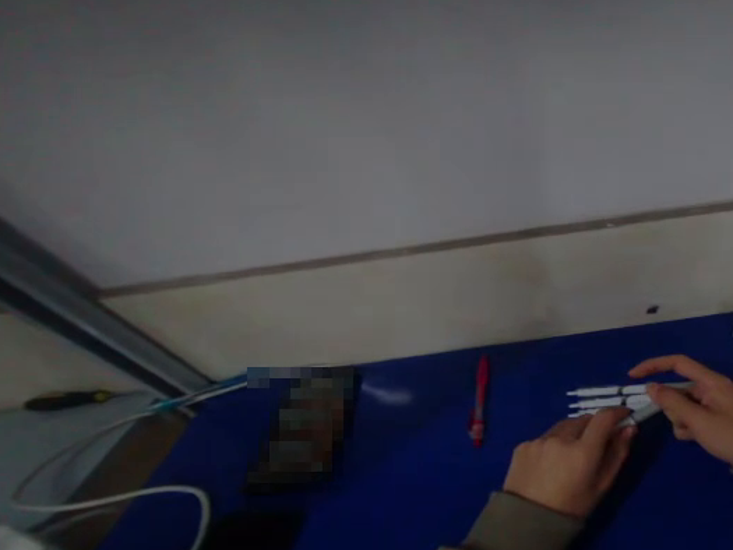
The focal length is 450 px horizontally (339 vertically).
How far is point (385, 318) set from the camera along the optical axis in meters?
0.578

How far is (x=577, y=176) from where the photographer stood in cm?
38.5

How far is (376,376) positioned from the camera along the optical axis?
57.9 cm

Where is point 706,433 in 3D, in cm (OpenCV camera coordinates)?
(23.3, 15.7, 26.7)

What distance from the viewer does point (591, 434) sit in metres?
0.306

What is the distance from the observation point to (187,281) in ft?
1.898

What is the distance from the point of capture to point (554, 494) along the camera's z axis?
29.6cm

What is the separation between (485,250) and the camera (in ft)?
1.659

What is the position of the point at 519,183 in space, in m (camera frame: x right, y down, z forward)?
(0.133, -0.113, 0.405)

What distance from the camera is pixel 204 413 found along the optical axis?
666mm

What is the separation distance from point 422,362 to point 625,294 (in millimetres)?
267

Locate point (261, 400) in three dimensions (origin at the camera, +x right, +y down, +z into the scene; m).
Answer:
(-0.109, 0.194, 0.627)

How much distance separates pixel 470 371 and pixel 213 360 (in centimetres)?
33.5

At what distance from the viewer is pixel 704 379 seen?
293 millimetres
